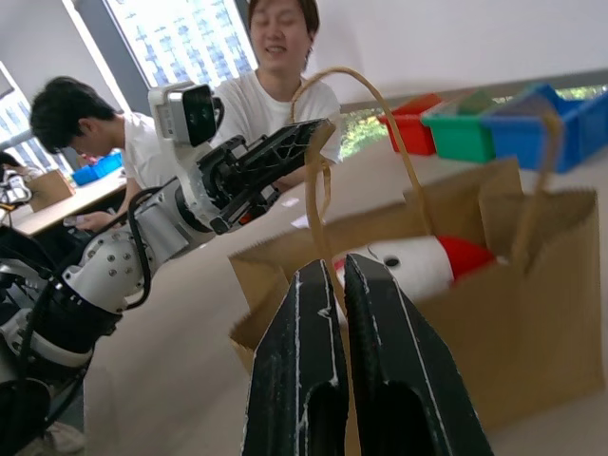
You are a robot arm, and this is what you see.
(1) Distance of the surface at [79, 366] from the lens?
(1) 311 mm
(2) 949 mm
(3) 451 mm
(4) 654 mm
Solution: 1
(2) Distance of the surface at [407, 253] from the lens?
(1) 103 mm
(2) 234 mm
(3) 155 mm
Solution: 2
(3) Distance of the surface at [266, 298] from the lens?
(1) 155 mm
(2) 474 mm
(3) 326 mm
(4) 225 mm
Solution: 4
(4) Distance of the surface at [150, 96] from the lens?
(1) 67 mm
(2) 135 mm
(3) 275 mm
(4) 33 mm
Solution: 3
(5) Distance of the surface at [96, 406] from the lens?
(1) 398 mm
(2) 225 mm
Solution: 1
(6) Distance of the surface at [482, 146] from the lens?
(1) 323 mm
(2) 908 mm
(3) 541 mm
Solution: 3
